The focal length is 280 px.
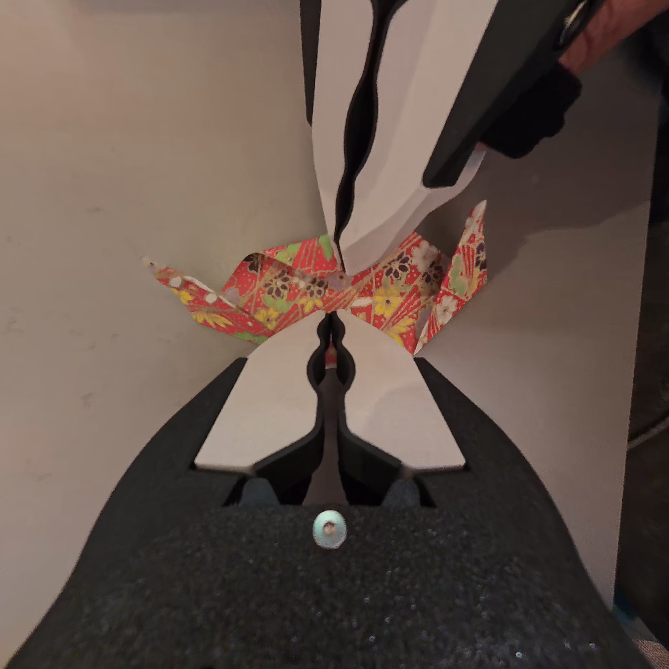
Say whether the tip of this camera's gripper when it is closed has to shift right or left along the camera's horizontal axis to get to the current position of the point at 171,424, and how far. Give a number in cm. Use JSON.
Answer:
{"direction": "left", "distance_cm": 4.1}

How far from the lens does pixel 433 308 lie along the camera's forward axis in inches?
5.53

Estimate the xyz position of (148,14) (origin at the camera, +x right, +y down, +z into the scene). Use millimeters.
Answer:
(-102, -176, 154)

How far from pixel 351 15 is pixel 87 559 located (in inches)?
5.66

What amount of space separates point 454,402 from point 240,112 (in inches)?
7.02

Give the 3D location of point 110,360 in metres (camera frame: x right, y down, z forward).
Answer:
(-0.117, 0.014, 0.147)

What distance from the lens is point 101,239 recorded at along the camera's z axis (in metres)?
0.150

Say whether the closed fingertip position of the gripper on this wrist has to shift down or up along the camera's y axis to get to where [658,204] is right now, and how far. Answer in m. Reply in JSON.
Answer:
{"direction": "up", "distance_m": 0.059}

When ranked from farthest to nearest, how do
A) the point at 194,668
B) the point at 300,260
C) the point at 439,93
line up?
the point at 300,260, the point at 439,93, the point at 194,668

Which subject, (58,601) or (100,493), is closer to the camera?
(58,601)

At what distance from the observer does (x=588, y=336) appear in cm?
14.3

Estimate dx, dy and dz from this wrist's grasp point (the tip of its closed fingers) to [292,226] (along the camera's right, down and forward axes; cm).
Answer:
(-2.1, -4.7, 0.6)

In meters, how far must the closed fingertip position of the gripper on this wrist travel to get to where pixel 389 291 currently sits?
0.033

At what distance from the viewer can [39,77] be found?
154 mm

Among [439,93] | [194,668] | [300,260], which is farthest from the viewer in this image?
[300,260]

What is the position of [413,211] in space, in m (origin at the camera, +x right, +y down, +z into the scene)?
(0.025, -0.039, 0.090)

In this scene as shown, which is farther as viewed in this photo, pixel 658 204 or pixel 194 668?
pixel 658 204

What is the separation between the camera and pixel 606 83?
0.148 meters

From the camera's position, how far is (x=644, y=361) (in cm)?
16.0

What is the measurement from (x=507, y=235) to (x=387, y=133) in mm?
98

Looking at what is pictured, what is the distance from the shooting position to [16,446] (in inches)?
5.76

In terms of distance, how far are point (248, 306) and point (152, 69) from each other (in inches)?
5.54

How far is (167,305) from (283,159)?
10.0 cm

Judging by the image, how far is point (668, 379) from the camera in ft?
0.518

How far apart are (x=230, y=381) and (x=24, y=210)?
0.561 feet

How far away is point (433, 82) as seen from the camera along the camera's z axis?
0.070 m

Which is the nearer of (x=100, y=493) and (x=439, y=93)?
(x=439, y=93)
